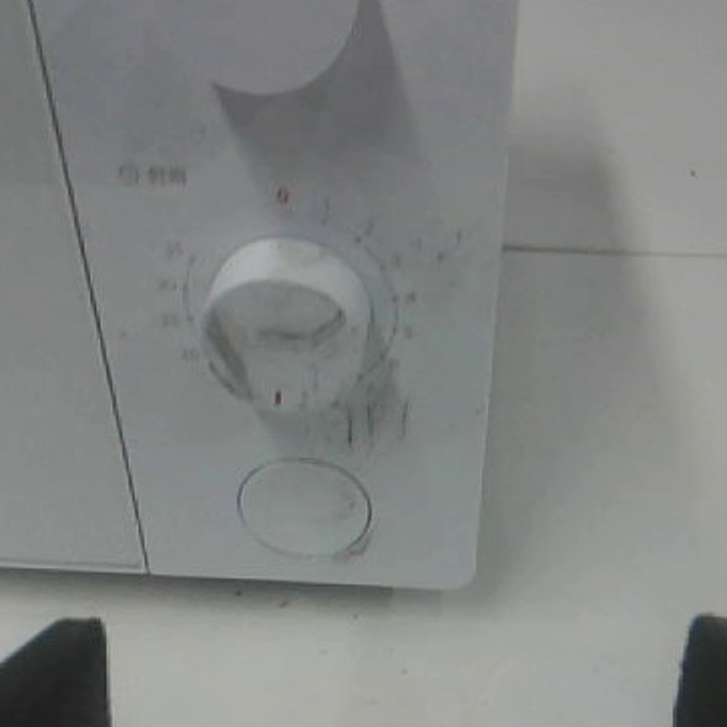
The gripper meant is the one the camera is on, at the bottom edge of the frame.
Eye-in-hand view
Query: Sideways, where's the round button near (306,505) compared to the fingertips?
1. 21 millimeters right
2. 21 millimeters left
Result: 2
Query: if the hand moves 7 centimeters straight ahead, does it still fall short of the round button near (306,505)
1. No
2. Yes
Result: 2
